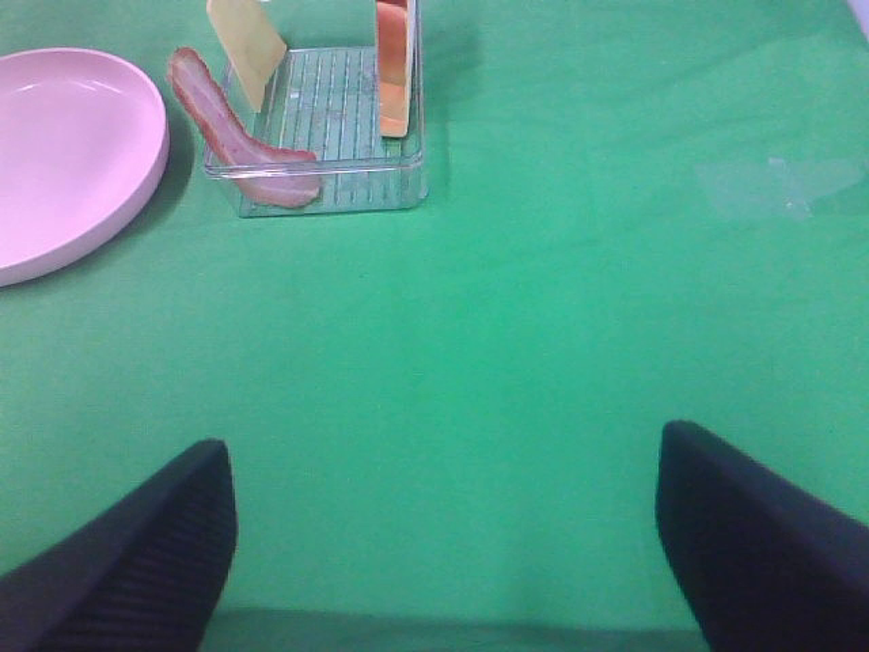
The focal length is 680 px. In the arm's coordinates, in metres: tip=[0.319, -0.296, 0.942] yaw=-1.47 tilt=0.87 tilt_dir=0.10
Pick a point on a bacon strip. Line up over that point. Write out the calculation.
Bacon strip: pixel (204, 101)
Where the gripper would land: (421, 597)
Error right in the picture ~ -0.124 m
Error up in the picture ~ 0.260 m
Picture right, in the arm's axes = (cos(yaw), sin(yaw)) = (cos(-1.47), sin(-1.47)) = (0.101, -0.995)
Picture up, in the arm's axes = (-sin(yaw), cos(yaw)) = (0.995, 0.101)
Move = error right * picture right + error up * picture up = -0.124 * (0.101, -0.995) + 0.260 * (0.995, 0.101) = (0.246, 0.150) m
New position = tip + move = (0.319, -0.296) + (0.246, 0.150) = (0.565, -0.146) m
Length of the move = sqrt(0.246**2 + 0.150**2) = 0.288 m
Lined up to begin with (within 0.02 m)? 0.288 >= 0.02, so no
